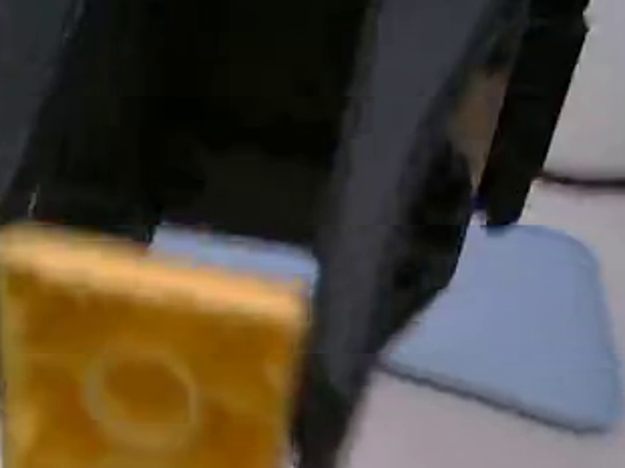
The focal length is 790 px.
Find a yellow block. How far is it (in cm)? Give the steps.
Position in the image: (145, 440)
Opposite edges: (1, 411), (284, 452)
Size in the image = sqrt((284 - 1)^2 + (452 - 411)^2) = 286 px
Real size: about 2.9 cm
Distance from the camera = focal length * real size / size in the image = 790 * 2.9 / 286 = 8.0 cm
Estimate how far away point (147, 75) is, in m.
0.129
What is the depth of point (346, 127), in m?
0.088
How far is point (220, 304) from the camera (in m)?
0.070
